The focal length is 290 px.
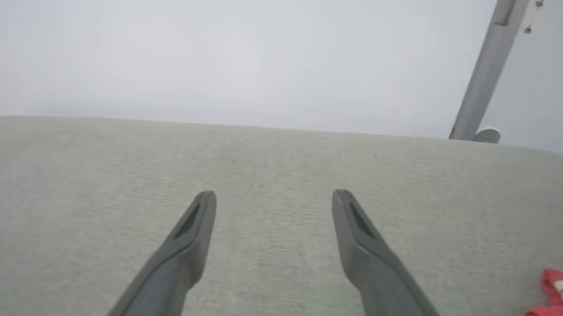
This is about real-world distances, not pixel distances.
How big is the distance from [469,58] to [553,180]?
0.239 m

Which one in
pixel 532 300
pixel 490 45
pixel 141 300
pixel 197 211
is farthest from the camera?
pixel 490 45

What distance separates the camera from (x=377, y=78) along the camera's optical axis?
0.504m

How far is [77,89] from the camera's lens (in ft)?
2.032

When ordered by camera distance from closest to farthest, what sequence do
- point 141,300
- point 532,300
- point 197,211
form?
point 141,300
point 197,211
point 532,300

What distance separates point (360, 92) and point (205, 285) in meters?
0.428

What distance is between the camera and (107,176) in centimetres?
32.0

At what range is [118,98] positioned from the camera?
24.33 inches

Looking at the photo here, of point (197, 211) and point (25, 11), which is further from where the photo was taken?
point (25, 11)

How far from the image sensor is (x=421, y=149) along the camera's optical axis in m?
0.345

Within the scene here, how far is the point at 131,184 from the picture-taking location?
0.307 meters

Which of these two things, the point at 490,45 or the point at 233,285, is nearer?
the point at 233,285

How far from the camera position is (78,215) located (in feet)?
0.898

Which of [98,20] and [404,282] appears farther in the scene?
[98,20]

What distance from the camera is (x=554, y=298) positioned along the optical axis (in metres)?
0.196

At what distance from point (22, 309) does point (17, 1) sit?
0.608 metres

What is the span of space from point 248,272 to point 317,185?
0.113 meters

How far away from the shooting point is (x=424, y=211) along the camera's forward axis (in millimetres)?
267

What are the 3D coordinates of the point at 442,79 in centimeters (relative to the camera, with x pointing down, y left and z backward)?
(-13.2, -27.2, -48.8)

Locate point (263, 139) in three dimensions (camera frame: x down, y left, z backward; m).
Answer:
(-0.024, 0.024, -0.371)

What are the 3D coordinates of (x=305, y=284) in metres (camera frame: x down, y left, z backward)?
(0.094, -0.017, -0.215)

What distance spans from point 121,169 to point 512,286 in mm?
384

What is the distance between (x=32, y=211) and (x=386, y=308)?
356mm
